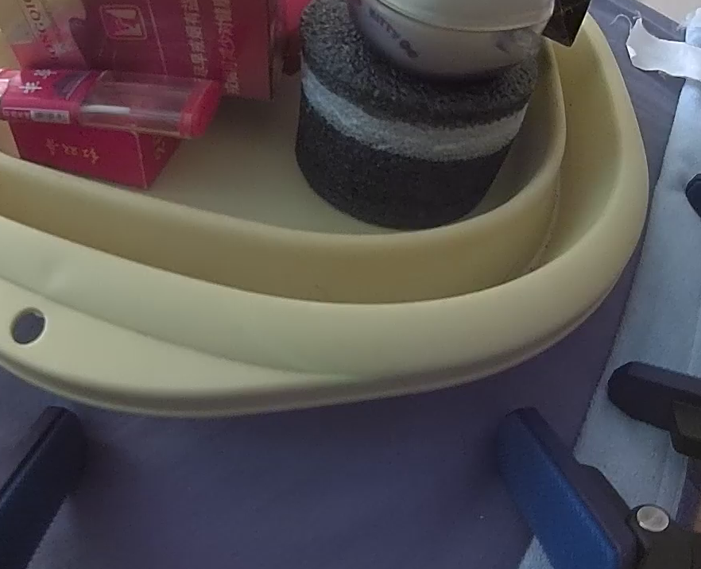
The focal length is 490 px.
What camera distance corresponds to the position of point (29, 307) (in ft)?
0.277

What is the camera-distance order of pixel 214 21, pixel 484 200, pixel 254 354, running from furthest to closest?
1. pixel 484 200
2. pixel 214 21
3. pixel 254 354

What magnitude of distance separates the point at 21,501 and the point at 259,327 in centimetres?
6.1

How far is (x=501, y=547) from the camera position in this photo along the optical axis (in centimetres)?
10.2

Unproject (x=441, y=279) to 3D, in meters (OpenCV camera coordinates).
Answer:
(0.021, -0.001, 0.111)

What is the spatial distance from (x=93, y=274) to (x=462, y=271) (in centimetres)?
8.1

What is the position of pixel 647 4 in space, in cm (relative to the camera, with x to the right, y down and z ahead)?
(111.6, -98.8, 131.8)

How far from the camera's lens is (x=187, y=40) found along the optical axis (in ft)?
0.375

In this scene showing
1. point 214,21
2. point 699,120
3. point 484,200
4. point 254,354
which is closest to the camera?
point 254,354

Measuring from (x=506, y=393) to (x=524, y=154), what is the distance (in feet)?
0.242

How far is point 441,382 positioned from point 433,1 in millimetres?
78

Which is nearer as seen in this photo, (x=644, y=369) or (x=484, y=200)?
(x=644, y=369)

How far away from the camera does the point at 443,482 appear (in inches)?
4.34

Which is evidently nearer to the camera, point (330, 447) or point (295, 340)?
point (295, 340)

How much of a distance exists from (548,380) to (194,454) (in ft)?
0.312

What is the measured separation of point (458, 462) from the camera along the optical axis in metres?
0.113

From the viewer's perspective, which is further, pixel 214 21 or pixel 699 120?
pixel 699 120

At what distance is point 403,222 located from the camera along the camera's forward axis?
145 millimetres

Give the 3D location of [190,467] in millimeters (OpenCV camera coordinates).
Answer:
(-37, 44, 105)

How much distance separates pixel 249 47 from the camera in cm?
11.6

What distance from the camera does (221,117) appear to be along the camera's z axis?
16.4cm

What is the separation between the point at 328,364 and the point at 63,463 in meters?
0.066

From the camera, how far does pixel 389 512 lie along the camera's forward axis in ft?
0.345
